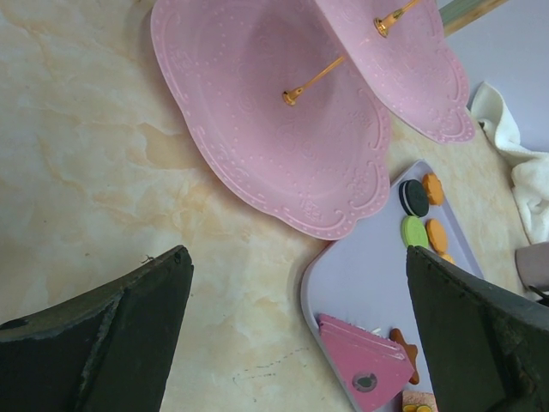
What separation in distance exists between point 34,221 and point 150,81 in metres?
0.11

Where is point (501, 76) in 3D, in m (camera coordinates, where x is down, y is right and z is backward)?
(-0.240, 0.422, -0.659)

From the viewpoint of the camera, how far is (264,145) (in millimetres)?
294

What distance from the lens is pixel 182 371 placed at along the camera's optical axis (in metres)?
0.21

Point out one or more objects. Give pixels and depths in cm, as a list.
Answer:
- stand (288, 129): 31.9 cm

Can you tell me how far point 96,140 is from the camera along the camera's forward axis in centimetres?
21.4

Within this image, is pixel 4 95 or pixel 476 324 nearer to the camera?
pixel 476 324

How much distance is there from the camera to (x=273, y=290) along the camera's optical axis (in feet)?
0.87

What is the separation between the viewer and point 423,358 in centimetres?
35.8

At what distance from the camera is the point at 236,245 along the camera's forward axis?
0.26m

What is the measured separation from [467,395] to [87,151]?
0.21 metres

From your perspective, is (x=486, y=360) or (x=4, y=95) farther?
(x=4, y=95)

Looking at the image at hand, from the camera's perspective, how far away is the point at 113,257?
20.2 centimetres

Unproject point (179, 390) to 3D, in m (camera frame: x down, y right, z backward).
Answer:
(0.101, -0.051, -0.205)

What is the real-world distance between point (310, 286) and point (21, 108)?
0.21 m

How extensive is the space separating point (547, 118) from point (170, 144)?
78.5cm

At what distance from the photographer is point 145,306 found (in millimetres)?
106

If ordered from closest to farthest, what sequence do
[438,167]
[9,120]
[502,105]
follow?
[9,120] < [438,167] < [502,105]
